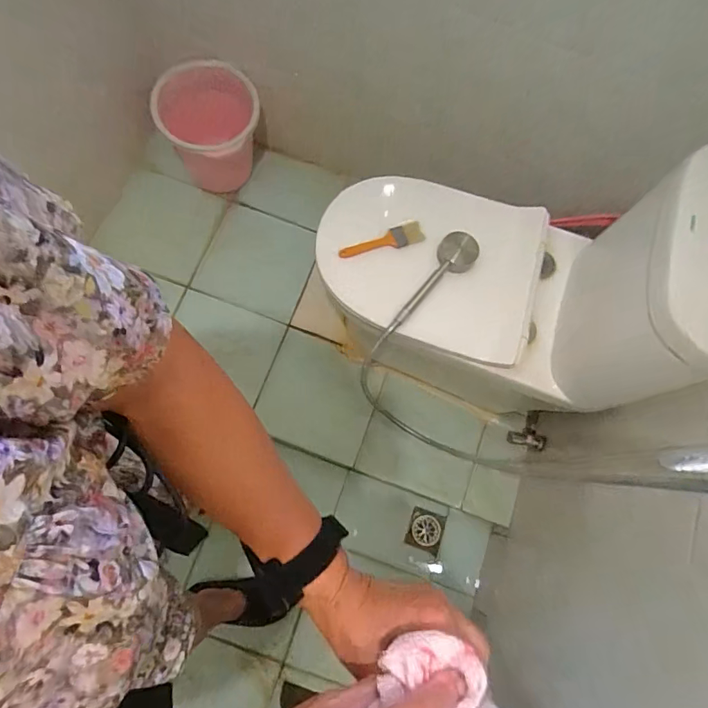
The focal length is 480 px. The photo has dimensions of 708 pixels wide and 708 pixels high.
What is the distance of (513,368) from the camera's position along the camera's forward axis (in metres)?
0.94

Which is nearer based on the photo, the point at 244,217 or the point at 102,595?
the point at 102,595

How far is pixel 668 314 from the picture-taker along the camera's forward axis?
0.69 meters

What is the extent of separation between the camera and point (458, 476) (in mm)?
1235

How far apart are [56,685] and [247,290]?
3.851 feet

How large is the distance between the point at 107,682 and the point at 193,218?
1.31m

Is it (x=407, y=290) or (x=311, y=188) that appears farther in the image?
(x=311, y=188)

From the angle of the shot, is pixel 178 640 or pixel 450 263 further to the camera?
pixel 450 263

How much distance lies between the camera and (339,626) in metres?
0.33

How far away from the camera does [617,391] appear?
0.93 metres

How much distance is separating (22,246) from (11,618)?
0.16m

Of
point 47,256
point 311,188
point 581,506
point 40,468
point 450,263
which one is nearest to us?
point 47,256

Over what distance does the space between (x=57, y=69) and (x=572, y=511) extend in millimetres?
1687

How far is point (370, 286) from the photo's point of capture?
0.99 meters

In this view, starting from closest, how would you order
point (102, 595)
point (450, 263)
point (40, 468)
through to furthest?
point (40, 468)
point (102, 595)
point (450, 263)

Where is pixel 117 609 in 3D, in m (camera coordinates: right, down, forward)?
(-0.126, 0.136, 0.251)

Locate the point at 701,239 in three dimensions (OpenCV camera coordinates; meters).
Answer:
(0.503, -0.166, 0.699)

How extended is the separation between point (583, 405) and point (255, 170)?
1.24m

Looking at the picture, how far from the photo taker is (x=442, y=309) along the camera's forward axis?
0.98 metres

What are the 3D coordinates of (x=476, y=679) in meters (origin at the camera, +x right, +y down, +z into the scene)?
(0.075, 0.200, 0.293)

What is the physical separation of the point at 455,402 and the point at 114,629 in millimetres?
1112

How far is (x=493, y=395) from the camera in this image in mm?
1240

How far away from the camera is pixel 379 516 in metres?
1.37
